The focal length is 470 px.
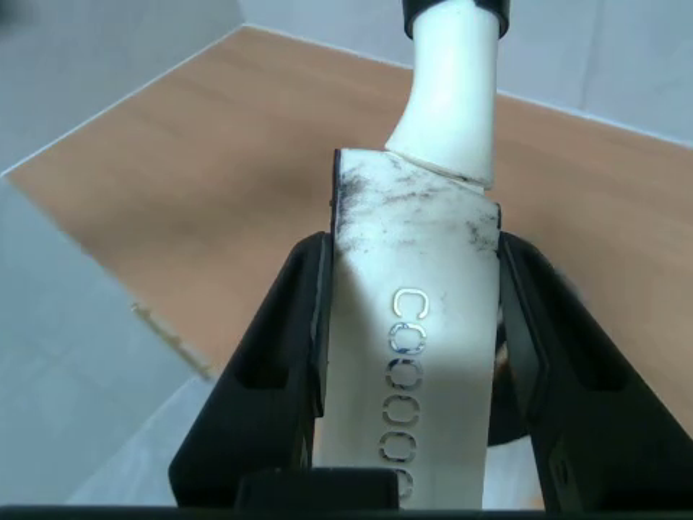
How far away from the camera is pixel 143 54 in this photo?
0.977 meters

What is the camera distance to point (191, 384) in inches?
57.56

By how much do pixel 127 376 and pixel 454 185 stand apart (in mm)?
1355

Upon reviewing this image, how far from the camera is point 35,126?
36.09 inches

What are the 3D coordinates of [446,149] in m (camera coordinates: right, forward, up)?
(0.029, 0.134, 0.032)

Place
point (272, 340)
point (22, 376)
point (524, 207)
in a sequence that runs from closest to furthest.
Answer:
point (272, 340), point (524, 207), point (22, 376)

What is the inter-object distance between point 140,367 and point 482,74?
4.475 feet

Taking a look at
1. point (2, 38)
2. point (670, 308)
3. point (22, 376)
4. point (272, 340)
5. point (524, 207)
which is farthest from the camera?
point (22, 376)

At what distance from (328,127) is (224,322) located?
406 millimetres

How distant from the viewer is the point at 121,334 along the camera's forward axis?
123.3cm

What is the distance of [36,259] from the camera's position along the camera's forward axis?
1018 mm

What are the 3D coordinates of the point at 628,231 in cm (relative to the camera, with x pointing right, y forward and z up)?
(34.4, 54.8, 3.4)

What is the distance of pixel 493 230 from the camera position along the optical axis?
0.132 metres

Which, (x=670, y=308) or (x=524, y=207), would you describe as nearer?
(x=670, y=308)

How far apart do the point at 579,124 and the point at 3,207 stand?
3.422 feet

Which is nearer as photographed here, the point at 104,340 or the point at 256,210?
the point at 256,210

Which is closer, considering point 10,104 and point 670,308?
point 670,308

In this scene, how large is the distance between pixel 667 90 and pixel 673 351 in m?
0.351

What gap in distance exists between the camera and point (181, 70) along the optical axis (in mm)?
1040

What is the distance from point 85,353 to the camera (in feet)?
3.882

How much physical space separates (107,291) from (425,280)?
1.172m

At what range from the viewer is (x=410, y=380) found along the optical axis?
0.125 meters

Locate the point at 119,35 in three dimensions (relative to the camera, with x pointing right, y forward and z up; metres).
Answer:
(-0.437, 0.936, 0.435)
